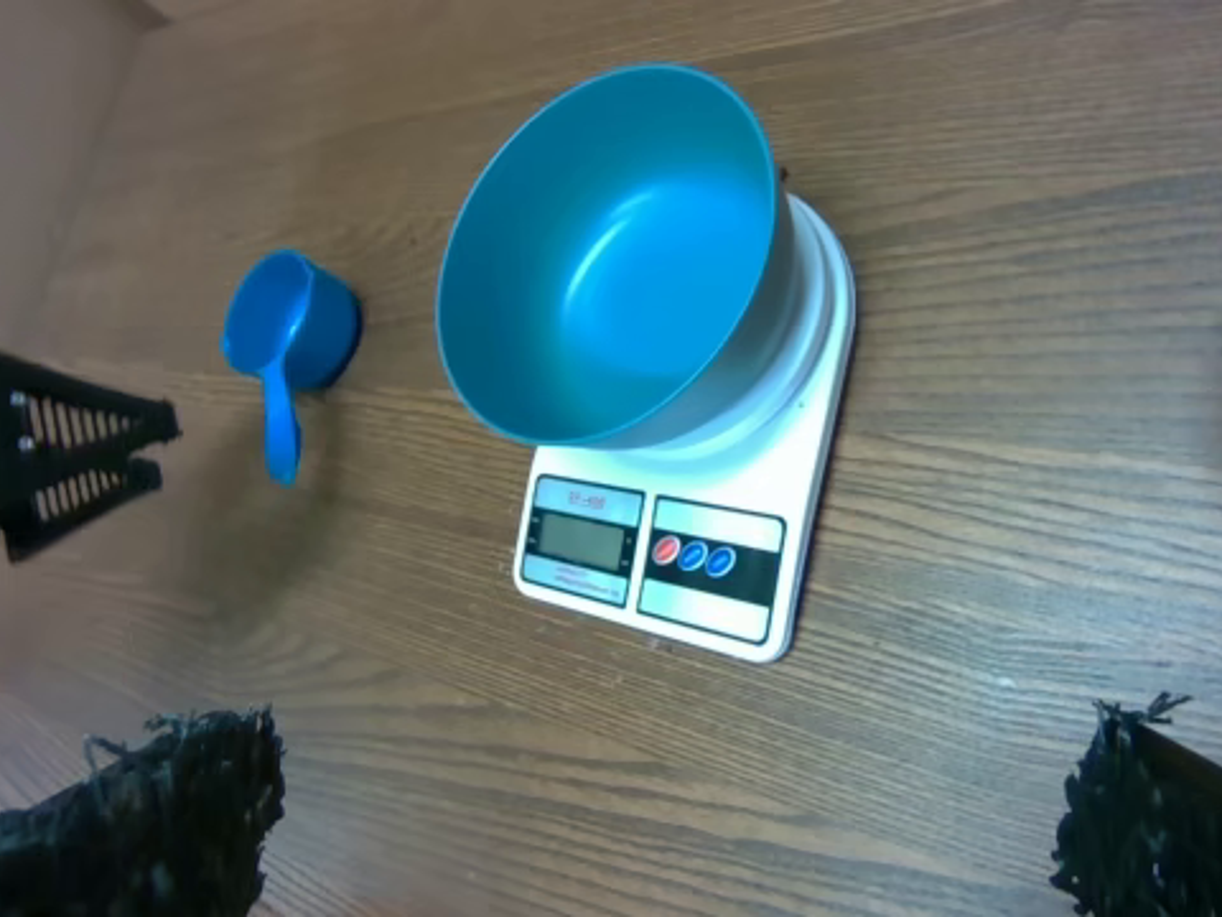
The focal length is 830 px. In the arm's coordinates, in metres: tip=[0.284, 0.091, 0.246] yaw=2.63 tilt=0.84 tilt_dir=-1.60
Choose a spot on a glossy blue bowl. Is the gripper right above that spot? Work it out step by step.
Glossy blue bowl: at (622, 243)
Where the gripper would land: (995, 724)
Offset right in the picture ≈ -0.148 m
Offset up in the picture ≈ 0.223 m
Picture right, in the arm's axes = (cos(yaw), sin(yaw)) = (cos(2.63), sin(2.63)) = (-0.872, 0.490)
Picture up, in the arm's axes = (-sin(yaw), cos(yaw)) = (-0.490, -0.872)
Move = offset right × picture right + offset up × picture up = -0.148 × (-0.872, 0.490) + 0.223 × (-0.490, -0.872) = (0.020, -0.267) m
Target = tip + move = (0.284, 0.091) + (0.020, -0.267) = (0.304, -0.176) m
Length of the move = √(0.020² + (-0.267)²) = 0.268 m
Lined up (within 0.02 m)? 0.268 ≥ 0.02, so no
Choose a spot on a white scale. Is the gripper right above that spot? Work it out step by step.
White scale: at (668, 526)
Where the gripper would land: (995, 724)
Offset right in the picture ≈ -0.133 m
Offset up in the picture ≈ 0.085 m
Picture right, in the arm's axes = (cos(yaw), sin(yaw)) = (cos(2.63), sin(2.63)) = (-0.872, 0.490)
Picture up, in the arm's axes = (-sin(yaw), cos(yaw)) = (-0.490, -0.872)
Move = offset right × picture right + offset up × picture up = -0.133 × (-0.872, 0.490) + 0.085 × (-0.490, -0.872) = (0.074, -0.139) m
Target = tip + move = (0.284, 0.091) + (0.074, -0.139) = (0.358, -0.048) m
Length of the move = √(0.074² + (-0.139)²) = 0.157 m
Lined up (within 0.02 m)? 0.157 ≥ 0.02, so no
